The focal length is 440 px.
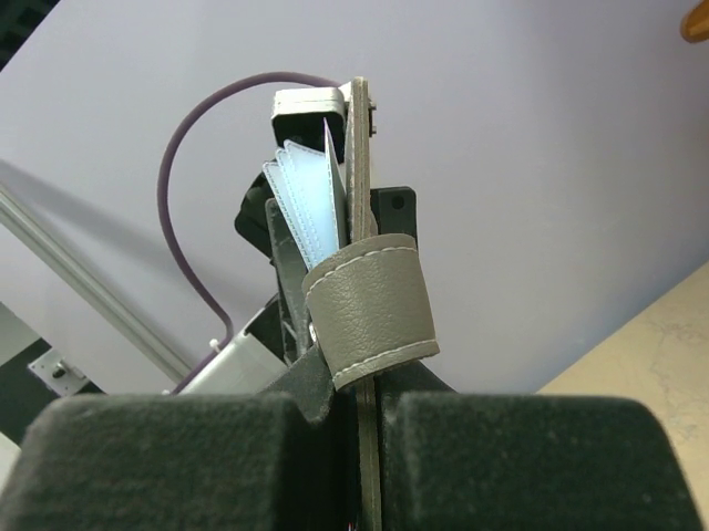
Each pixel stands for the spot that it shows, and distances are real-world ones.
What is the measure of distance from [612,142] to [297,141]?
53.6 cm

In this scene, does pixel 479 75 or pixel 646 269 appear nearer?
pixel 479 75

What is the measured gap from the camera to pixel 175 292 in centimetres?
71.8

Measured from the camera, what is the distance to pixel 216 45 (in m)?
0.59

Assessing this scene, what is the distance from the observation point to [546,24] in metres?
0.57

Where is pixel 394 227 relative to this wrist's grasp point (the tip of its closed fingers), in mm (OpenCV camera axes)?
(20, -41, 101)

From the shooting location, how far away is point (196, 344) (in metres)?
0.74

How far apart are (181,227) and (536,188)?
0.55 meters

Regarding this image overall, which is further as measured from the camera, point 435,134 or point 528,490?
point 435,134

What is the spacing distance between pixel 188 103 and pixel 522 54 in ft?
1.54

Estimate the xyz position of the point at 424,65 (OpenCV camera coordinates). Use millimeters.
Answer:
(86, -282, 593)

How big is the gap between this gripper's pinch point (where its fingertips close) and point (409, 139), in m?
0.52

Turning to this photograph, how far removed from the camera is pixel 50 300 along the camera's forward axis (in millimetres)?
934

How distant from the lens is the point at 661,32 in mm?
565

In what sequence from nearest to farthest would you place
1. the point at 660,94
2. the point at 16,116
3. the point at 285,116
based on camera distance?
the point at 285,116, the point at 660,94, the point at 16,116

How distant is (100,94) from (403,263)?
70.6 cm

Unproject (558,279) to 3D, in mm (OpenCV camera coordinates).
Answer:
(305, 12, 671)

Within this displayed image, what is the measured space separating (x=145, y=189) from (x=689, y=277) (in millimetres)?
831

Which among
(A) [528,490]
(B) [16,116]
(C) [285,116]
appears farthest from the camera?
(B) [16,116]

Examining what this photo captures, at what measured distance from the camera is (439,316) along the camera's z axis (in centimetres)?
70.4

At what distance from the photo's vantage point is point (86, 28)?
59.4 centimetres

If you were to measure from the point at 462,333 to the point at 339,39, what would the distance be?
1.563 feet

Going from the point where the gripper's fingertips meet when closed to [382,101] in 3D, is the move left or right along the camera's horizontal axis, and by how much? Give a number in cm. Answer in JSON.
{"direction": "right", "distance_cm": 3.1}

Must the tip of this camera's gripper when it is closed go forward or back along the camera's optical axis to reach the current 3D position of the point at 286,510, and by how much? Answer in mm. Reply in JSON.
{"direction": "back", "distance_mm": 111}

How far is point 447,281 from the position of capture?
0.68m

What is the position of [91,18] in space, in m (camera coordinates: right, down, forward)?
(-0.372, -0.348, 0.590)

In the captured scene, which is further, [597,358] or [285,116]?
[597,358]
